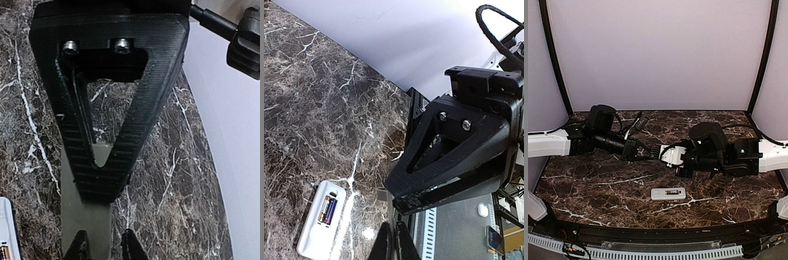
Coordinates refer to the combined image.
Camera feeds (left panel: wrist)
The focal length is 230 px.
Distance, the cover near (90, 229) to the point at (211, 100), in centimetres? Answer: 65.1
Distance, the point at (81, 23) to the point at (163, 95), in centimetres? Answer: 4.2
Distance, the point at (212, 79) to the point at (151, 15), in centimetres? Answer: 65.5
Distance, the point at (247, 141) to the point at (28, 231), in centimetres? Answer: 57.2
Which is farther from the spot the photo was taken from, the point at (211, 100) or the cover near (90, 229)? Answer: point at (211, 100)
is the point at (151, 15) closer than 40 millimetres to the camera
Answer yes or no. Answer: No.
